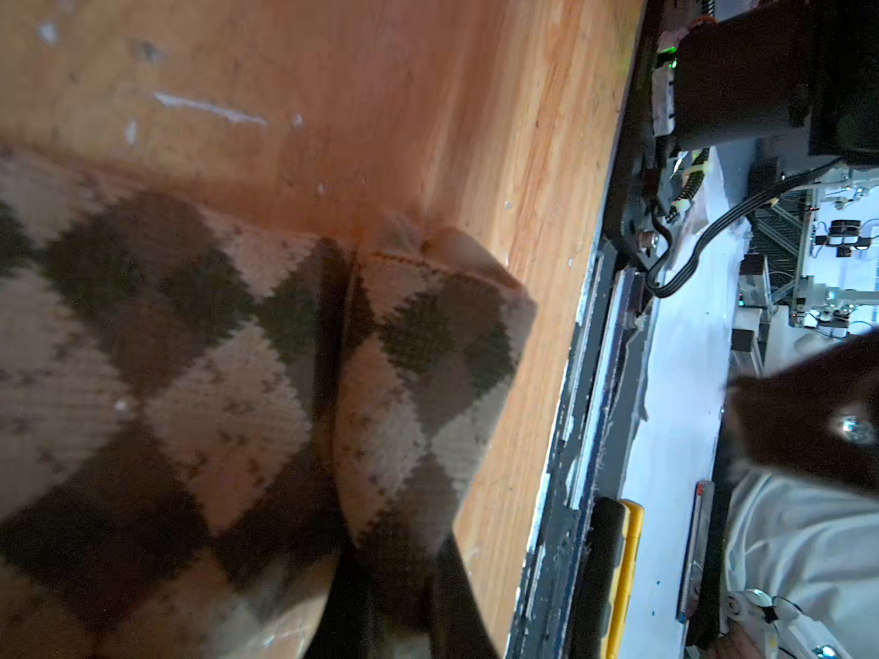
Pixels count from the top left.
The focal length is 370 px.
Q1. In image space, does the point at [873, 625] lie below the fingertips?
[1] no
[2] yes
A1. [2] yes

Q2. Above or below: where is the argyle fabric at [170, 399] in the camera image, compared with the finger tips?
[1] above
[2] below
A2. [1] above

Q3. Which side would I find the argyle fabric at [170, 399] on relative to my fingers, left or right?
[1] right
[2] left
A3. [2] left

